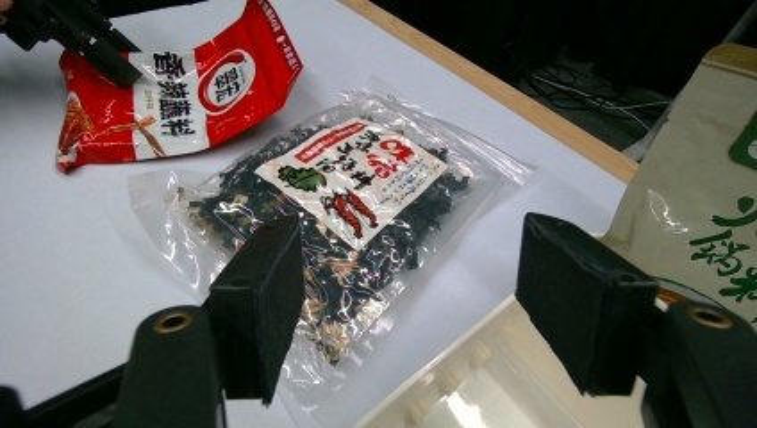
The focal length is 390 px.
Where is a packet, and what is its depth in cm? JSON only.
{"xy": [179, 88], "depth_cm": 37.5}
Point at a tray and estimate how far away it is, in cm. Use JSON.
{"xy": [465, 393], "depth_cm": 22.0}
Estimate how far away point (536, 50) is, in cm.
172.1
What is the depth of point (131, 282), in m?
0.249
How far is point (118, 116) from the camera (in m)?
0.330
